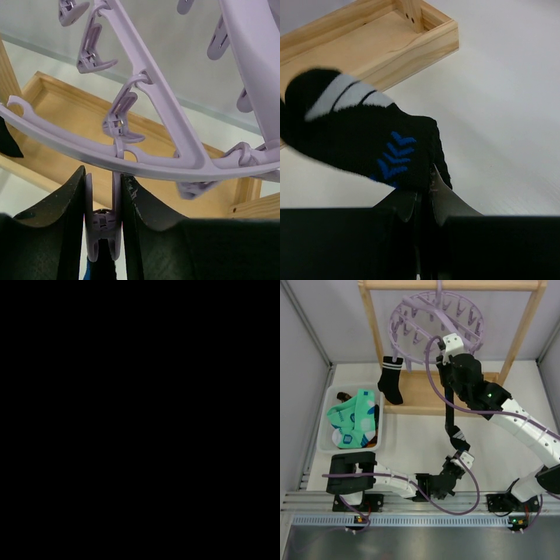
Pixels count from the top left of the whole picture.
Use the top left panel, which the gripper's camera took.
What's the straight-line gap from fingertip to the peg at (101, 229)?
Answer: About 1.6 inches from the peg at (101, 229).
